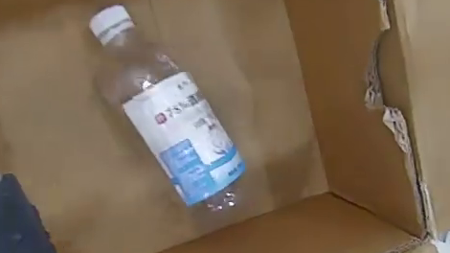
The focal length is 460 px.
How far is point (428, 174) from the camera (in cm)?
29.7
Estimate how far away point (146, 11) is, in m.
0.372
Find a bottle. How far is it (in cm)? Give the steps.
Position in the image: (139, 80)
Opposite edges: (93, 17), (238, 206)
Size in pixels = sqrt((238 - 93)^2 + (206 - 17)^2) = 238 px
Physical size: about 18.9 cm
Depth = focal length * physical size / size in pixels = 460 * 18.9 / 238 = 36.5 cm
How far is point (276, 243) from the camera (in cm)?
35.9
